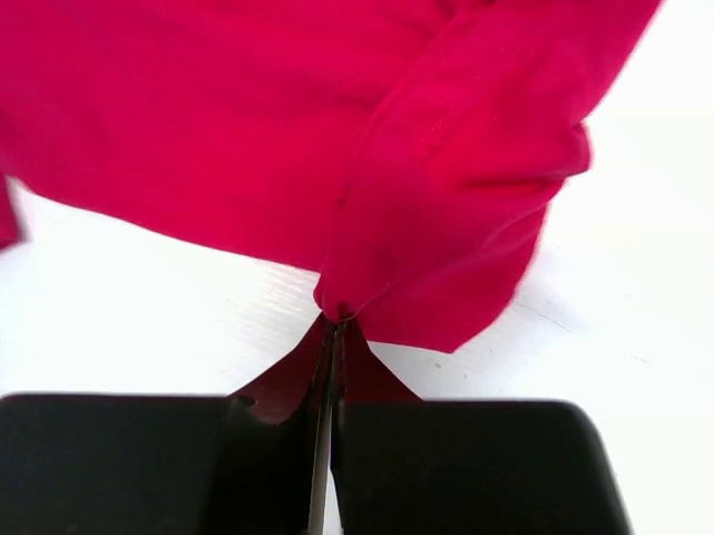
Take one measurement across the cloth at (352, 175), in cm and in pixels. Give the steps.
Physical size ≈ 25.7 cm
Endpoints: (13, 175), (570, 175)
Apparent size = 570 - 13 = 557 px
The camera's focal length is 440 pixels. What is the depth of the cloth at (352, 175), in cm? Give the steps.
Distance from the camera = focal length × physical size / apparent size = 440 × 25.7 / 557 = 20.3 cm
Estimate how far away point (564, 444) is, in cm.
3.2
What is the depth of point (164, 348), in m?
0.224
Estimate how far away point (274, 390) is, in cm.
8.1
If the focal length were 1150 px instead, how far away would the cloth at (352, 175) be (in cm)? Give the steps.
Distance from the camera = focal length × physical size / apparent size = 1150 × 25.7 / 557 = 53.1 cm
